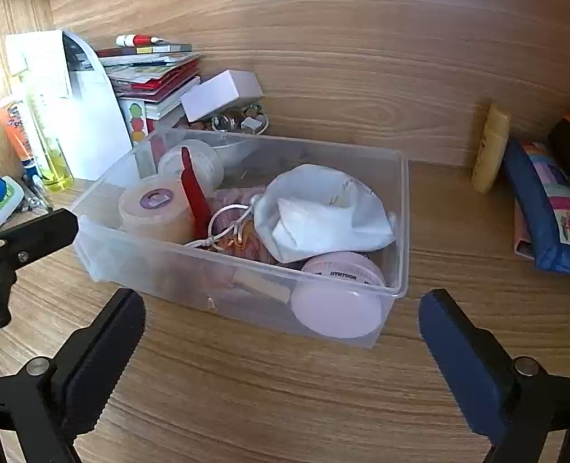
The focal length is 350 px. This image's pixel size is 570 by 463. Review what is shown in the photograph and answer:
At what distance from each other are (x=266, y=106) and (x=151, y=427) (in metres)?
0.355

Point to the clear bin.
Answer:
[398,219]

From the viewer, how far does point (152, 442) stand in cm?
18.3

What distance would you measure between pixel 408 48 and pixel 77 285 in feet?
1.366

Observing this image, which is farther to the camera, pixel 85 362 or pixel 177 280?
pixel 177 280

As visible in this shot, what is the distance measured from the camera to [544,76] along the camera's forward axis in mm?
289

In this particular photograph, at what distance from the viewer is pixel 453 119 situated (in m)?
0.361

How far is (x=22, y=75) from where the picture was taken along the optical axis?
28.1 centimetres

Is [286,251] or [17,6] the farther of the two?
[17,6]

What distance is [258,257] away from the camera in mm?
246

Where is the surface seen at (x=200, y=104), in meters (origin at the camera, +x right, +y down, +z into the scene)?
(-0.093, -0.138, 0.352)

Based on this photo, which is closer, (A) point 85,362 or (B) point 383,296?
(A) point 85,362

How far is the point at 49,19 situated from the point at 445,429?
2.171 ft

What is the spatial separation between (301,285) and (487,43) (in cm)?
33.0

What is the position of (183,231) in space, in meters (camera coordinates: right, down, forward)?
(-0.076, 0.000, 0.254)

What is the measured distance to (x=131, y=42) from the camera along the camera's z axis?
0.355m

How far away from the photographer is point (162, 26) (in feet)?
1.145

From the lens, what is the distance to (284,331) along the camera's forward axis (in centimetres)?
24.8
